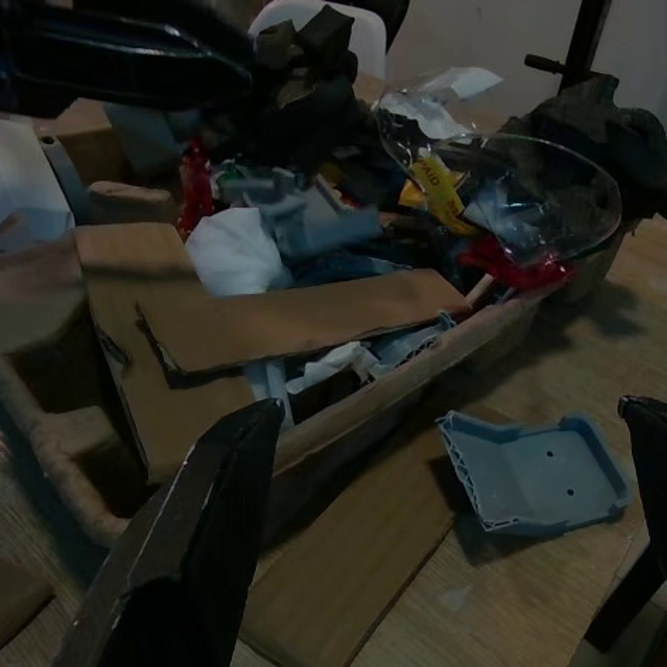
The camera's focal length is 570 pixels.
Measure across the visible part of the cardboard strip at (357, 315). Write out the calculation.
Actual span ≈ 12.1 cm
Edge pixels: (156, 338), (466, 303)
Span in the image = sqrt((466 - 156)^2 + (338 - 303)^2) = 312 px
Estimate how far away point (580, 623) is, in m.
0.19
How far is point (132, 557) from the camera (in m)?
0.07
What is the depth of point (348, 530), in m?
0.20
